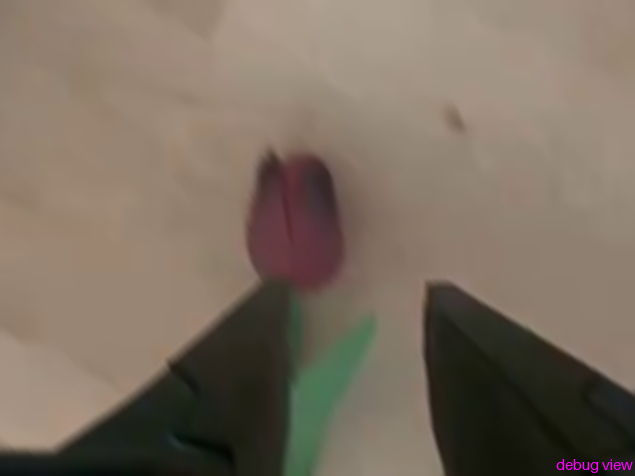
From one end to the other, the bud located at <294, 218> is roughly 48 millimetres.
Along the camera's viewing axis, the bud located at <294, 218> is 225 millimetres out.
